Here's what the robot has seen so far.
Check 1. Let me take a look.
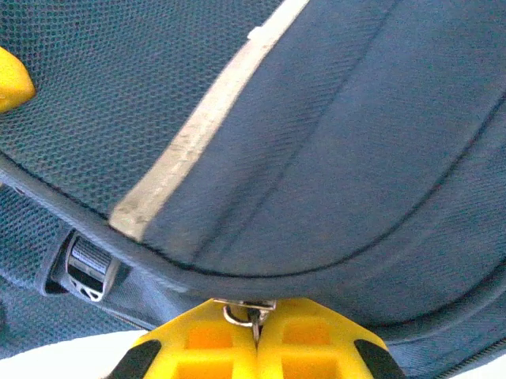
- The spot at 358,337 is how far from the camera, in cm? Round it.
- 6 centimeters
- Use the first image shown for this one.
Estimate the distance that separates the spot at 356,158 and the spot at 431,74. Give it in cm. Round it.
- 4 centimeters
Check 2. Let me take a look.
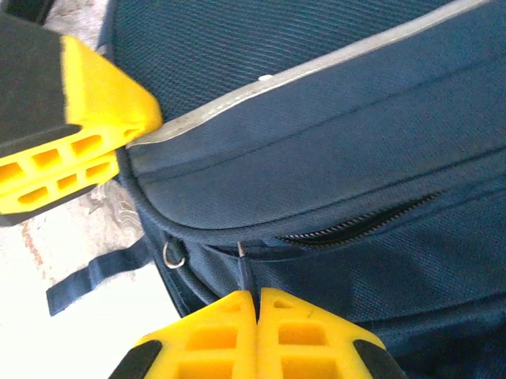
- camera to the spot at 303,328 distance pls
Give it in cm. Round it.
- 7 centimeters
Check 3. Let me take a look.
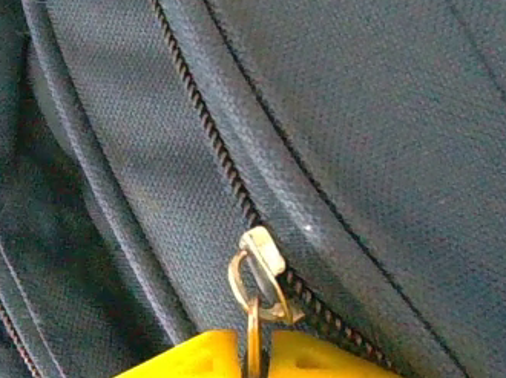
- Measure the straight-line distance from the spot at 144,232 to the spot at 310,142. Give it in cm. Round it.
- 4 centimeters
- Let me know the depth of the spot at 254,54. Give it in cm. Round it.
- 9 centimeters
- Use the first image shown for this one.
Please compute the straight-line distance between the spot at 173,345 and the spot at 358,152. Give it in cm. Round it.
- 7 centimeters
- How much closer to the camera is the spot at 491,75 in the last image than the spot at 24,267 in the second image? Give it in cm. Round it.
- 21 centimeters
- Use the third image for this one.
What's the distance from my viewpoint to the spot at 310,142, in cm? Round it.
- 8 centimeters
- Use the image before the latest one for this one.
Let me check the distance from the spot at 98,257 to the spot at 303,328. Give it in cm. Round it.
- 26 centimeters
